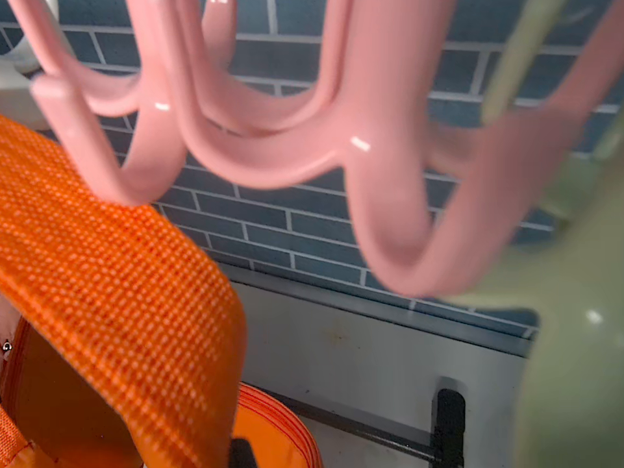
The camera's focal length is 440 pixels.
> The spot at pixel (364, 346) is how far from the camera? No need to be exact.
about 57 centimeters
> what depth is the spot at pixel (247, 245) at
No need to be exact.
about 60 centimeters
> Estimate depth: the spot at pixel (387, 349). No need to be exact.
about 57 centimeters
> distance from the spot at pixel (269, 261) to the spot at pixel (364, 346)? No need to be exact.
about 16 centimeters
> distance camera the spot at pixel (368, 450)
No need to be exact.
about 50 centimeters
> Straight-line distance, the spot at pixel (368, 450) to the spot at pixel (376, 424)? No need to be exact.
about 3 centimeters
> I want to know how far the spot at pixel (439, 352) is from the camera. No need to be exact.
about 57 centimeters
> If I'm looking through this camera, how far away is the spot at pixel (269, 261)? No need to be exact.
about 62 centimeters
